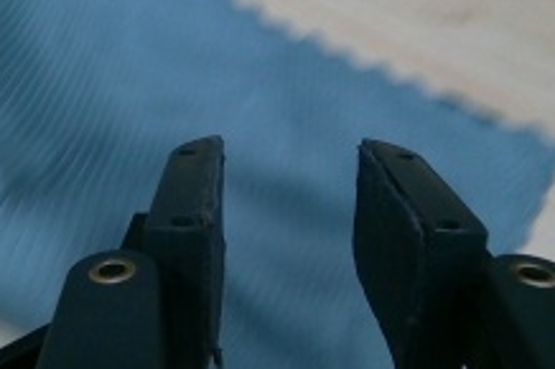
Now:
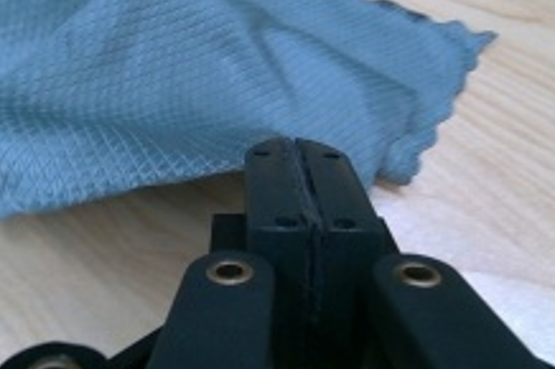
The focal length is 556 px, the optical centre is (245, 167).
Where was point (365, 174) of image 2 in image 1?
hidden
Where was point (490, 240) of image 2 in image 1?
out of view
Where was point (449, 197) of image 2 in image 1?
hidden
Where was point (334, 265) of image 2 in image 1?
on the gripper
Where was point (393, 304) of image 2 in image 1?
on the gripper
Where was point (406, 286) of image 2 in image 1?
on the gripper
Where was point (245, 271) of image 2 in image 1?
on the gripper
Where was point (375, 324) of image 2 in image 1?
on the gripper
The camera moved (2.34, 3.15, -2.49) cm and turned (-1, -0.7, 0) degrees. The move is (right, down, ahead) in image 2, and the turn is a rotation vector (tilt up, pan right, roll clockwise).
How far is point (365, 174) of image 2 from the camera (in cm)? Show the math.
Same point in image 1: hidden, so can't triangulate
Estimated depth ≈ 17.7 cm
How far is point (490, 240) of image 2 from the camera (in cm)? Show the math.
Same point in image 1: out of view, so can't triangulate
Estimated depth ≈ 17.6 cm
